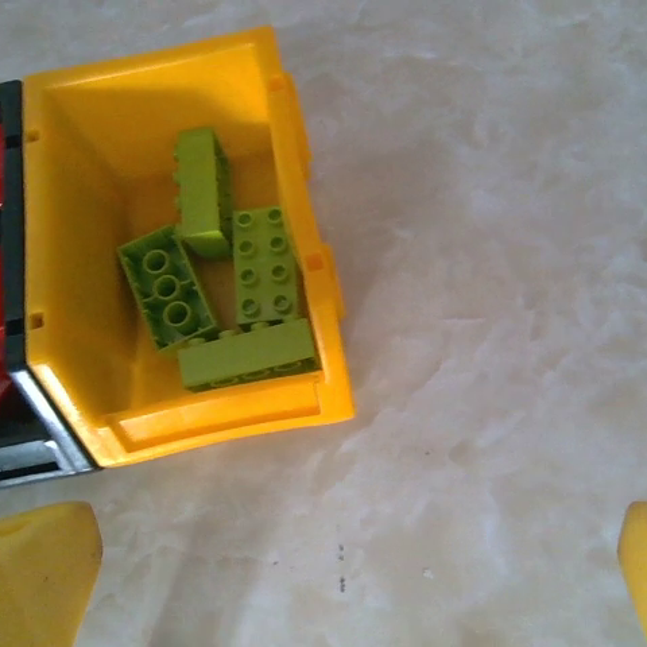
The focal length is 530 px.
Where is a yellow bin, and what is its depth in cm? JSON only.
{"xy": [104, 121], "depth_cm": 26.4}
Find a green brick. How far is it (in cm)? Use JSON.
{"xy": [268, 351], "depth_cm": 24.6}
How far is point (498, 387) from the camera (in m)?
0.269
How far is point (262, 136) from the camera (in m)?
0.303
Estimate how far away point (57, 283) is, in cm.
21.7
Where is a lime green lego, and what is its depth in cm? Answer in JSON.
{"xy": [170, 297], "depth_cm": 26.6}
